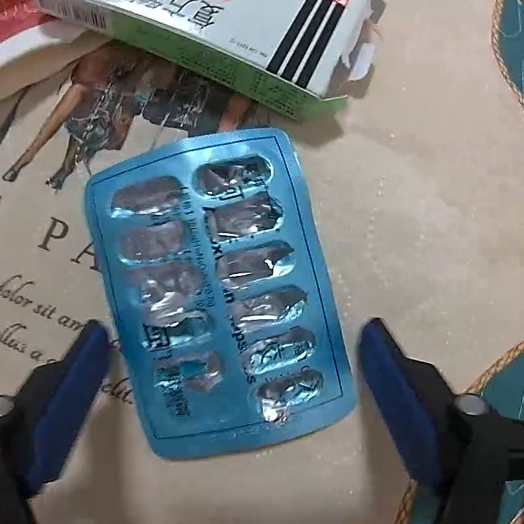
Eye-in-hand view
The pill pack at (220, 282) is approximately 6.4 cm in width.
